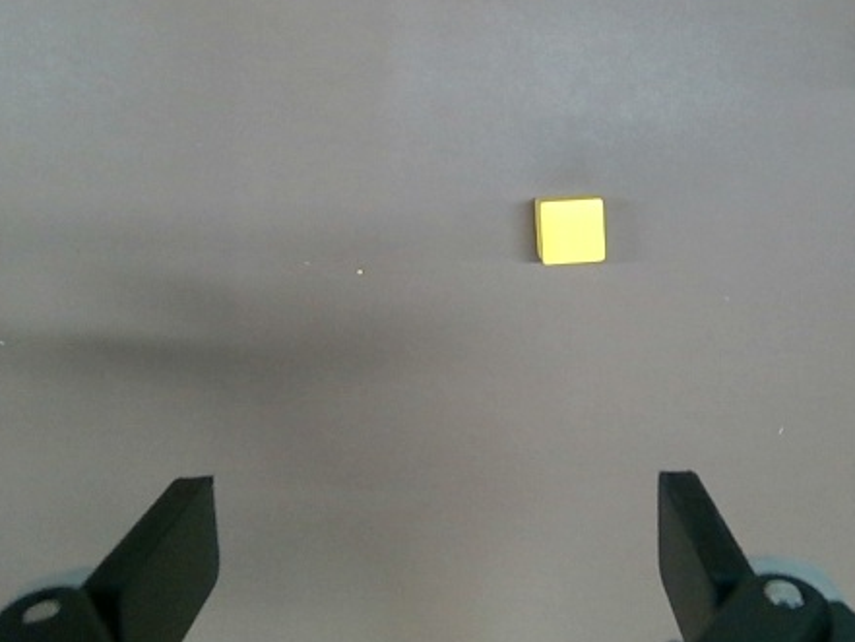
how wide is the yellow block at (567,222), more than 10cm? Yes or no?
no

